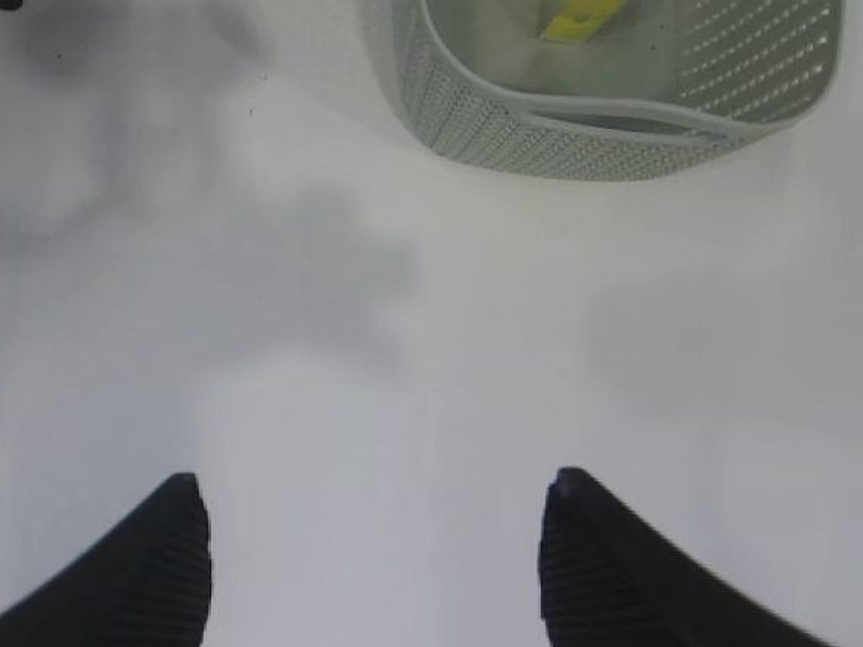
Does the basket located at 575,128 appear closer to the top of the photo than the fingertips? Yes.
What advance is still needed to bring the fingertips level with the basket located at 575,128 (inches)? Around 6.0 in to go.
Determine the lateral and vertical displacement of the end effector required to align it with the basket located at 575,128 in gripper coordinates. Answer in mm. It's 70 mm right and 33 mm up in the gripper's frame.
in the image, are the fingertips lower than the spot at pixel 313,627 No.
